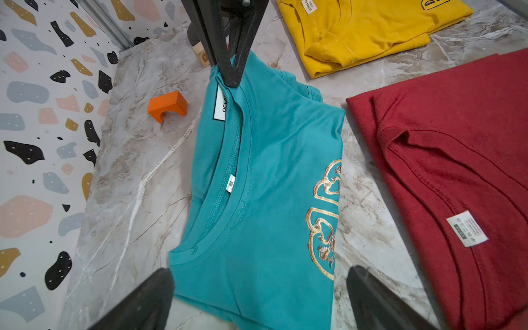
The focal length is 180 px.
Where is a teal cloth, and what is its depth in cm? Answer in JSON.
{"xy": [252, 261], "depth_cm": 19.5}
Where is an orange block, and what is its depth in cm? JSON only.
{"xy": [169, 102], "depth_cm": 31.5}
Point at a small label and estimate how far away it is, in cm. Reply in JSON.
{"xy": [468, 230], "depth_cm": 16.4}
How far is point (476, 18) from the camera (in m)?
0.265
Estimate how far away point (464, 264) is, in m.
0.159
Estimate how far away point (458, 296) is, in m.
0.153
